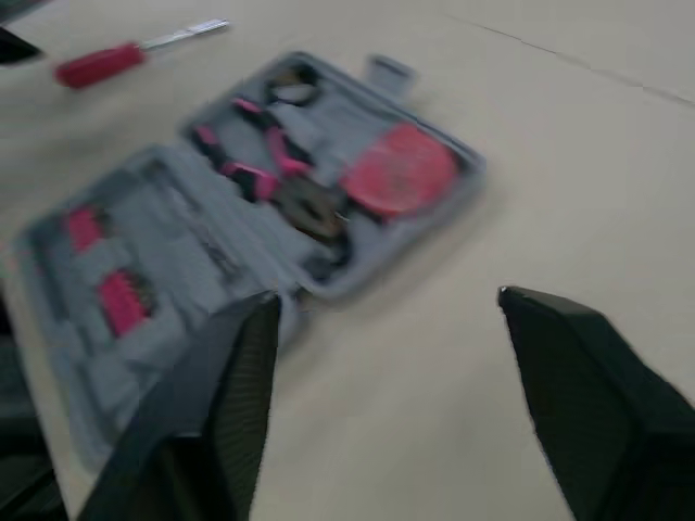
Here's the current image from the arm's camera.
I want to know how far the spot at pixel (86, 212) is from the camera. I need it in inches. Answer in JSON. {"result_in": 11.7}
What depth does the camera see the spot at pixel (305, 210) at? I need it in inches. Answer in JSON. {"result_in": 9.7}
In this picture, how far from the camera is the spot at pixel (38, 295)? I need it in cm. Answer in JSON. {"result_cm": 26.4}
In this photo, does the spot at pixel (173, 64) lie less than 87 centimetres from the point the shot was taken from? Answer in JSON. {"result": true}
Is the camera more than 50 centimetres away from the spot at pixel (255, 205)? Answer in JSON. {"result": false}
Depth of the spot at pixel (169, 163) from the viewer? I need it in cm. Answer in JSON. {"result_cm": 28.9}
